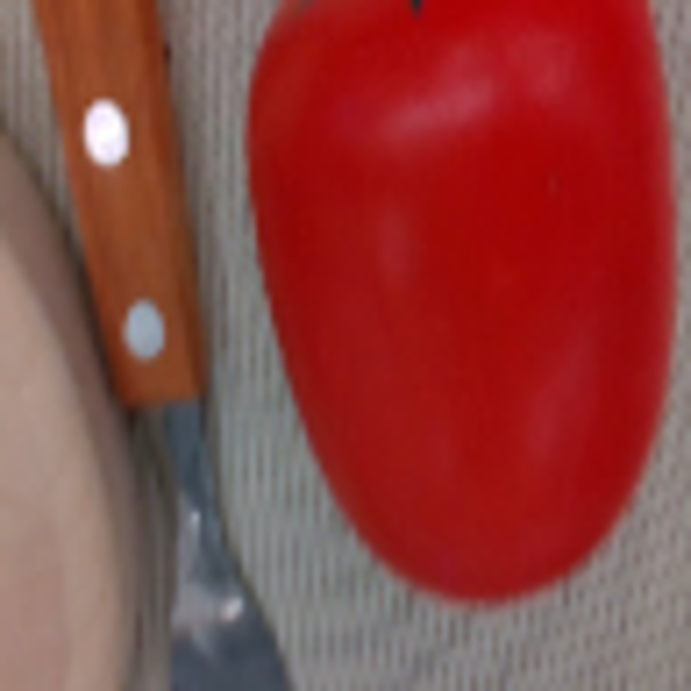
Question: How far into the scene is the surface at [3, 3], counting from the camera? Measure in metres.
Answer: 0.11 m

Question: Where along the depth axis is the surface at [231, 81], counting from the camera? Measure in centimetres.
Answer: 12 cm

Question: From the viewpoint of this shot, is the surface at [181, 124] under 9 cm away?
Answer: no

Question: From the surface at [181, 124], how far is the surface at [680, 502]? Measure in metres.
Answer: 0.09 m

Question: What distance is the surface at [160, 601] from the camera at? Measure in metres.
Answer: 0.13 m

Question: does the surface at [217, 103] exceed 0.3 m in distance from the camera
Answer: no

